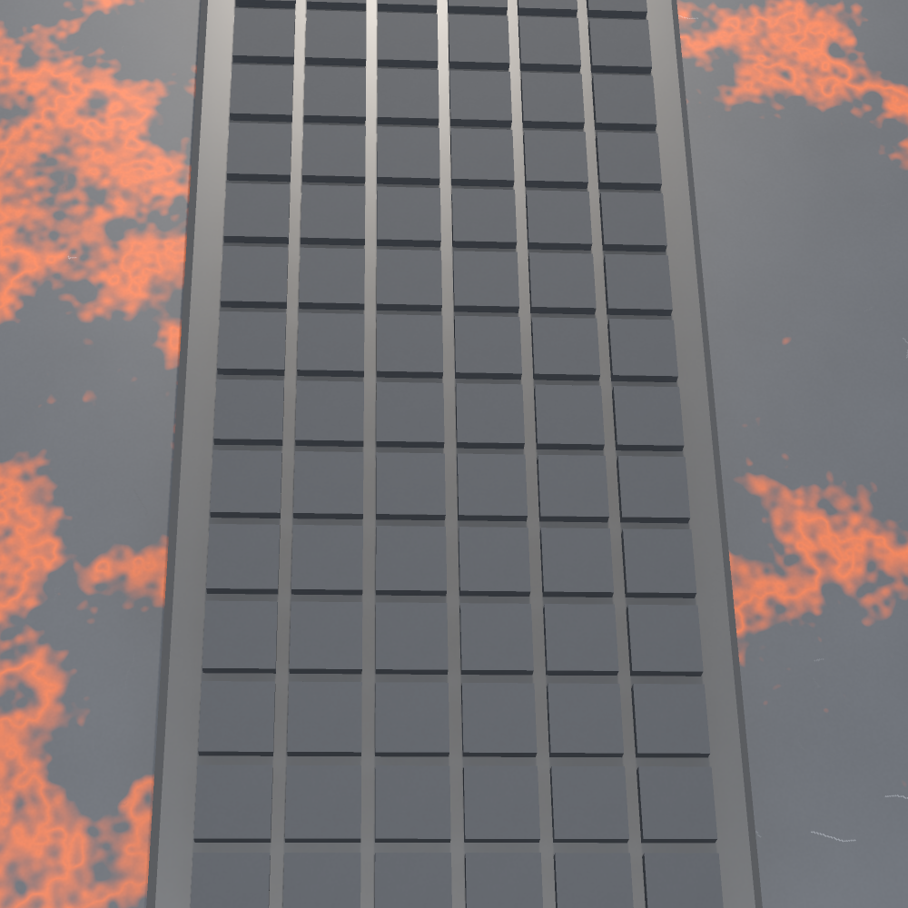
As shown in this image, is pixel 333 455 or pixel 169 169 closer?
pixel 333 455

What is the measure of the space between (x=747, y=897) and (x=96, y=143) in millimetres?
255

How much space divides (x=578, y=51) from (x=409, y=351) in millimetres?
105

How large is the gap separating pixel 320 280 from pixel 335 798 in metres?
0.131

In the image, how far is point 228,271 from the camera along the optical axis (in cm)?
45.2

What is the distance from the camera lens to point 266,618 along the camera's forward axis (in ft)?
1.344

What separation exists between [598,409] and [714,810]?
100 mm

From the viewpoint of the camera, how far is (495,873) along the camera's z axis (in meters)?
0.386

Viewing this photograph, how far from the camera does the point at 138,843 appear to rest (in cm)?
40.2

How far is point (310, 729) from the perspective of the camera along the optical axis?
398mm

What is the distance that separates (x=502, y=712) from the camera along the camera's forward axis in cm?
40.3

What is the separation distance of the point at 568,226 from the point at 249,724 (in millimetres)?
152

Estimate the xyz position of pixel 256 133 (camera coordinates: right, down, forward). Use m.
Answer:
(-0.051, -0.082, 0.471)

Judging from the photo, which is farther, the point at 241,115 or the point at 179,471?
the point at 241,115

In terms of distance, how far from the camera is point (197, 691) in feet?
1.326

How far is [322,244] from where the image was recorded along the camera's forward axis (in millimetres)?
461

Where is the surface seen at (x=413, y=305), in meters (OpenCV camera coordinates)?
(-0.010, -0.036, 0.451)

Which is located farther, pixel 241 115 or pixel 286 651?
pixel 241 115

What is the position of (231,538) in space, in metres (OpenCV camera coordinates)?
(-0.051, 0.019, 0.418)

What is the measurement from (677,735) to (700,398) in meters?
0.088

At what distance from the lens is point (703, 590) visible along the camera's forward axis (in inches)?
16.65
